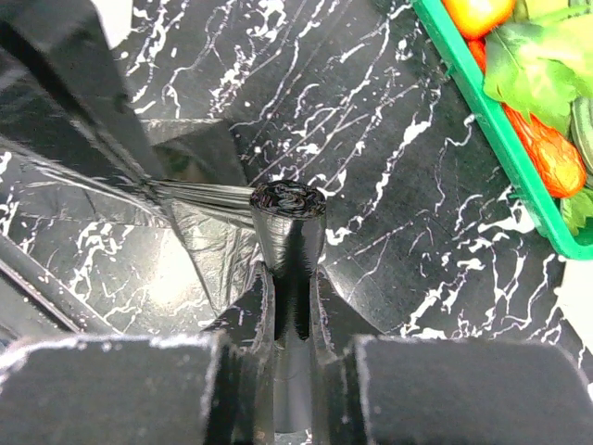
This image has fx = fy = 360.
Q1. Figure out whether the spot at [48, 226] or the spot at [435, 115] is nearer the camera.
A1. The spot at [435, 115]

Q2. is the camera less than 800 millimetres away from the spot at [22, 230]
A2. Yes

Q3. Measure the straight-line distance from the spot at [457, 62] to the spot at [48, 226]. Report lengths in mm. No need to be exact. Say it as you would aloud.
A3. Four hundred fifty-eight millimetres

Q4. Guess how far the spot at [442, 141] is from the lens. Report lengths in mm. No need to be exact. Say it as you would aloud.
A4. Three hundred forty-two millimetres

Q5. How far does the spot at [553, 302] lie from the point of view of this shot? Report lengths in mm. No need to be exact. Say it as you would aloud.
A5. Three hundred twenty-seven millimetres

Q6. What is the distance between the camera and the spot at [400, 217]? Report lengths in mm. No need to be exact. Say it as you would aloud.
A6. Three hundred fifty millimetres

